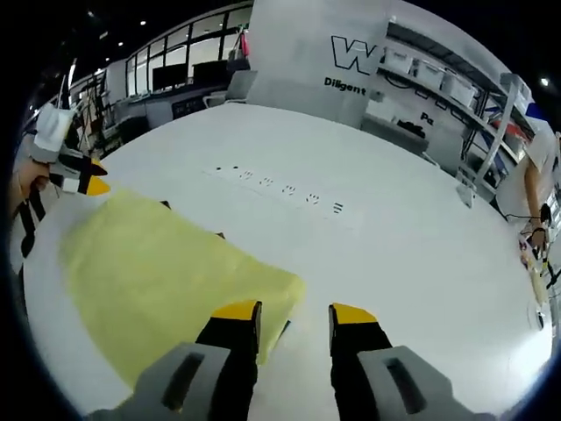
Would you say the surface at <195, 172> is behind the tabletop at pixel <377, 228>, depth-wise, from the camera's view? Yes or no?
Yes.
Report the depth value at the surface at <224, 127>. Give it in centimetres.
50.3 cm.
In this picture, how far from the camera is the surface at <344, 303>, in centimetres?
17.8 cm.
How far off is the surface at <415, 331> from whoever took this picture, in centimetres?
15.2 cm.
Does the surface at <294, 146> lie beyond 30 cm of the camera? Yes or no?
Yes.
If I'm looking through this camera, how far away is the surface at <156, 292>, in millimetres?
146 mm.
